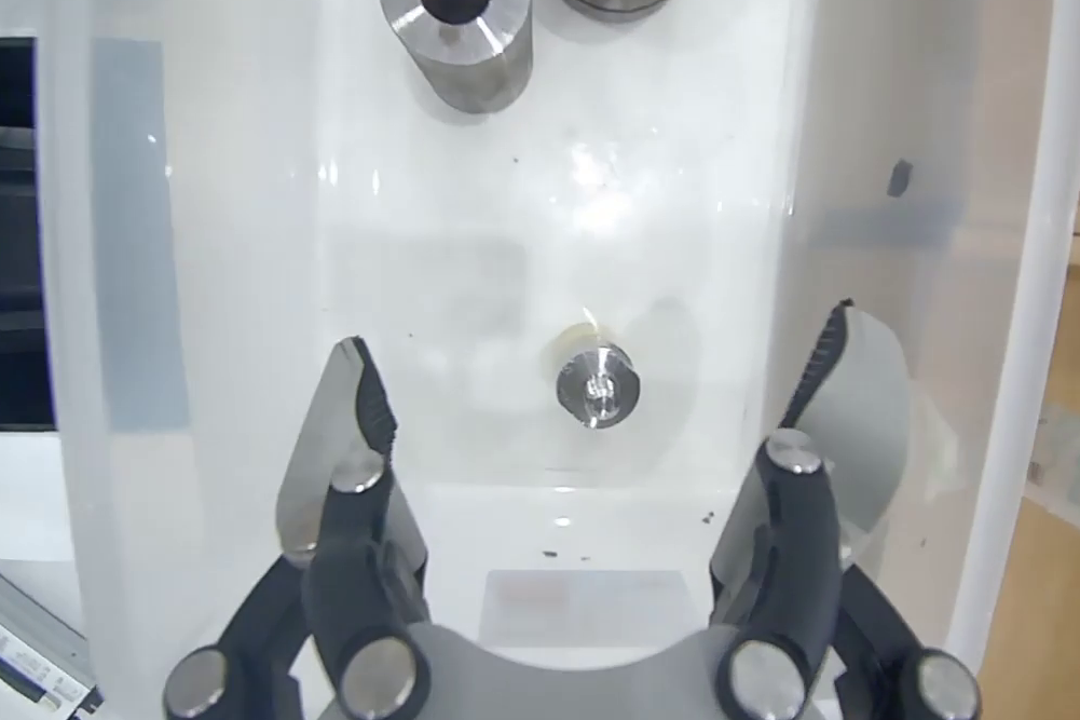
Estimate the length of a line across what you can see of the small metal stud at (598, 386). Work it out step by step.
Actual size ~ 2.4 cm
Edge pixels: (572, 416), (627, 355)
Size in pixels = sqrt((627 - 572)**2 + (416 - 355)**2) = 82 px
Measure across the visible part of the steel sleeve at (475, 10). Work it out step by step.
Actual size ~ 3.7 cm
Edge pixels: (383, 12), (530, 9)
Size in pixels = sqrt((530 - 383)**2 + (12 - 9)**2) = 147 px
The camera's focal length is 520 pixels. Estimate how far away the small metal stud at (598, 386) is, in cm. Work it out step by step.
Depth = focal length * actual size / size in pixels = 520 * 2.4 / 82 = 15.2 cm
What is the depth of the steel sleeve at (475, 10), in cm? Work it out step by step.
Depth = focal length * actual size / size in pixels = 520 * 3.7 / 147 = 13.1 cm
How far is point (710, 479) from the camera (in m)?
0.209
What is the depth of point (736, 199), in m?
0.191
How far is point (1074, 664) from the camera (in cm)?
24.4
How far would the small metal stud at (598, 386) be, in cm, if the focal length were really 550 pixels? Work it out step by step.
Depth = focal length * actual size / size in pixels = 550 * 2.4 / 82 = 16.1 cm
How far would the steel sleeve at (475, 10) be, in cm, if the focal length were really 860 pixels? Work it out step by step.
Depth = focal length * actual size / size in pixels = 860 * 3.7 / 147 = 21.6 cm
